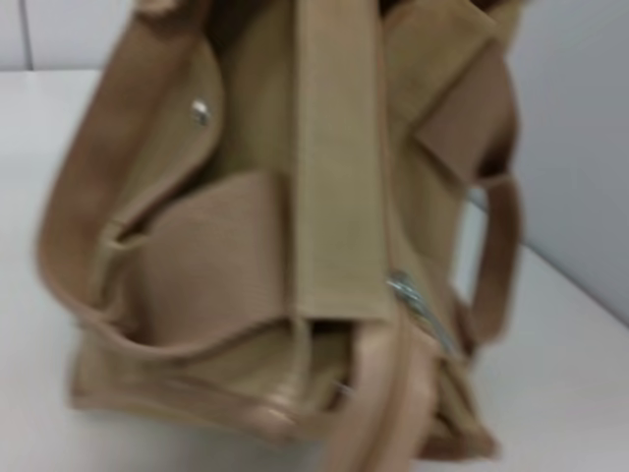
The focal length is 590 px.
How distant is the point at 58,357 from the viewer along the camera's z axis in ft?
1.28

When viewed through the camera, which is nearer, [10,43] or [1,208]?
[1,208]

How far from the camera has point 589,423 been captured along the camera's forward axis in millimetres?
427

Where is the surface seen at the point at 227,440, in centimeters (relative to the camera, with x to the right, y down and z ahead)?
(-5.6, 12.2, 36.0)

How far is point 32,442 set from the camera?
1.104 ft

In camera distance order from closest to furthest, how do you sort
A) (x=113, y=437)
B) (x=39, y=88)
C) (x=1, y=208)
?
(x=113, y=437) → (x=1, y=208) → (x=39, y=88)

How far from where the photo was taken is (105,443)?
1.124ft

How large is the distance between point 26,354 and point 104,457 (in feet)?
0.33

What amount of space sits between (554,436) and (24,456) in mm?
334

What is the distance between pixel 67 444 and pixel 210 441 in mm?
79

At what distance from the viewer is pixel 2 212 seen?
513 mm

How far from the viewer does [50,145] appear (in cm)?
62.9

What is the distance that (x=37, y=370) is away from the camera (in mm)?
380

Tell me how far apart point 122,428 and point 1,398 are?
0.08 m

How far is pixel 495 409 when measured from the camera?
425 millimetres

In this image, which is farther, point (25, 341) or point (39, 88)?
point (39, 88)

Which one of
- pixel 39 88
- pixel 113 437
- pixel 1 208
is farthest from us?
pixel 39 88

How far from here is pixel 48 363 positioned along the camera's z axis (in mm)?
386

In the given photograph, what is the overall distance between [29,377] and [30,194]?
0.23 meters

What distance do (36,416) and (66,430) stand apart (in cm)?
2.1

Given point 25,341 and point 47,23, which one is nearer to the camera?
point 25,341

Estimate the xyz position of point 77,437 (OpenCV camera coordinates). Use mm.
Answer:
(-139, 114, 343)

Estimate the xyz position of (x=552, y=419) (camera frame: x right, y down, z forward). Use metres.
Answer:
(0.164, 0.129, 0.426)
